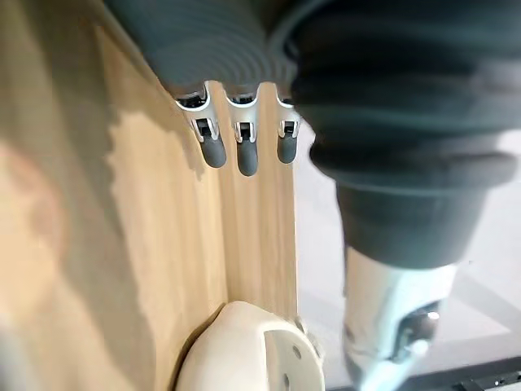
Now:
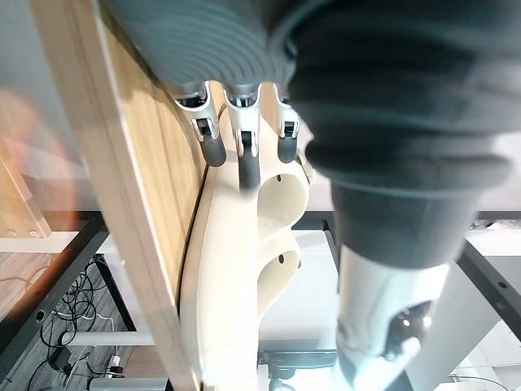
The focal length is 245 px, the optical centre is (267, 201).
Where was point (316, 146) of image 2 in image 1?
on the gripper
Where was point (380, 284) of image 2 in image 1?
on the gripper
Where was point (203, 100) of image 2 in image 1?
on the gripper
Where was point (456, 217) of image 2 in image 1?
on the gripper
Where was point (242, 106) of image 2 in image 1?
on the gripper
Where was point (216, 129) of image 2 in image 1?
on the gripper
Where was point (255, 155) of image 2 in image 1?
moved
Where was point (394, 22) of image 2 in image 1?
on the gripper
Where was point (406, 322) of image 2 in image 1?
on the gripper
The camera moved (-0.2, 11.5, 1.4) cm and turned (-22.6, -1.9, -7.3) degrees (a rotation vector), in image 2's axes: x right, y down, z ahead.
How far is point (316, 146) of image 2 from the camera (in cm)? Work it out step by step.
Same point in image 1: it moves with the camera, so can't triangulate
Depth ≈ 6.7 cm
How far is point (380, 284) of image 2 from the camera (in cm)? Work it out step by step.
Same point in image 1: it moves with the camera, so can't triangulate
Depth ≈ 7.0 cm
